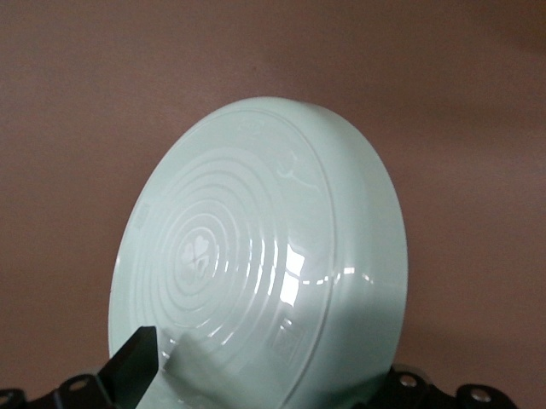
Looking at this photo, what's the depth of the spot at pixel (41, 106) (m)? Roughly 0.238 m
The spot at pixel (178, 191) vs the spot at pixel (270, 310): how much deeper into the scene is the first (m)? Roughly 0.052 m
Any idea how far the spot at pixel (178, 191) is from the spot at pixel (41, 106) (m)? Roughly 0.154 m
What depth would a depth sensor at the camera report for the spot at pixel (376, 178) (m)? Roughly 0.121 m
What's the as-the-crow-flies distance from the spot at pixel (102, 141) to the spot at pixel (480, 102) (m)? Roughly 0.265 m
